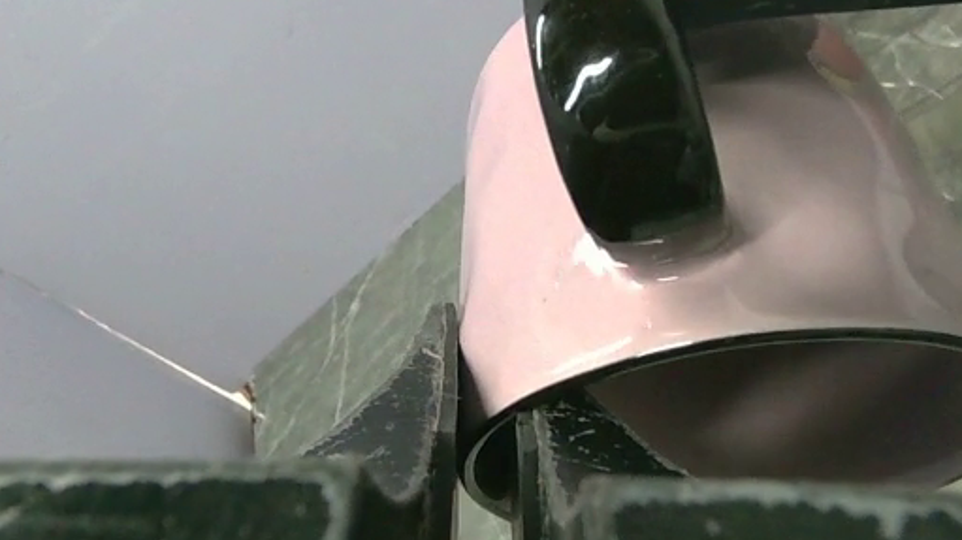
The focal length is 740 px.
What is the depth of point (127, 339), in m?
0.682
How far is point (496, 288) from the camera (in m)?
0.111
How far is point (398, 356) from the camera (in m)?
0.603
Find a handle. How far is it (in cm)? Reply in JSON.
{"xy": [622, 104], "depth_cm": 7.8}
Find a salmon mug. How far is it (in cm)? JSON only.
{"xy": [714, 243], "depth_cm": 9.0}
